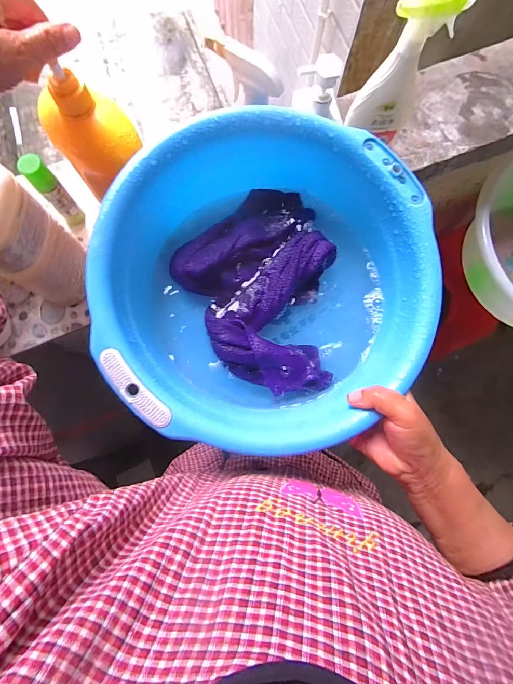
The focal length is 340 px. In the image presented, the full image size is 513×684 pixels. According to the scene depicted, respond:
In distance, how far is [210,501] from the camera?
0.823ft

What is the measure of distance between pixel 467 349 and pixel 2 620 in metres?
1.508

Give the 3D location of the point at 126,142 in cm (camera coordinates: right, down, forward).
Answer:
(-13.7, -21.0, 35.2)

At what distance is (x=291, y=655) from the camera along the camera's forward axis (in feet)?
0.508

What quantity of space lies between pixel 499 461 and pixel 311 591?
1415 millimetres

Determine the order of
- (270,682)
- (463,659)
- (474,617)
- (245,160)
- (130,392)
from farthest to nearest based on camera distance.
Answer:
1. (245,160)
2. (130,392)
3. (474,617)
4. (463,659)
5. (270,682)

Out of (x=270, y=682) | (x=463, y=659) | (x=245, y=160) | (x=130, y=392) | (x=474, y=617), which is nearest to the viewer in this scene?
(x=270, y=682)

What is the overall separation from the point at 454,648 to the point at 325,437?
0.156 metres

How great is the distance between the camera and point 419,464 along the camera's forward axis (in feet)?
0.989

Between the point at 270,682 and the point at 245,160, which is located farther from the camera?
the point at 245,160

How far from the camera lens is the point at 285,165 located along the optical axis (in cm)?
37.8

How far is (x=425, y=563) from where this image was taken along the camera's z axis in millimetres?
230

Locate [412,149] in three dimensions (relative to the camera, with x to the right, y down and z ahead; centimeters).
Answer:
(28.6, -35.4, 61.5)

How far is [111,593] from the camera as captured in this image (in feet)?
0.572

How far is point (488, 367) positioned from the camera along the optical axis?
4.187 feet

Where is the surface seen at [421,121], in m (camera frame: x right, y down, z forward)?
(0.306, -0.410, 0.623)

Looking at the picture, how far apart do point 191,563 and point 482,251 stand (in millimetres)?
918

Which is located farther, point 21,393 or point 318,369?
point 318,369

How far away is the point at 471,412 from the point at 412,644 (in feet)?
4.543

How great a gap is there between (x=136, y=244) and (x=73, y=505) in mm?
241

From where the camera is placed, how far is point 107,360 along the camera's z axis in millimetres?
291

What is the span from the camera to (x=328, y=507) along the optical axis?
26.8 cm

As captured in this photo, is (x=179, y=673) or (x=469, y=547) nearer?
(x=179, y=673)
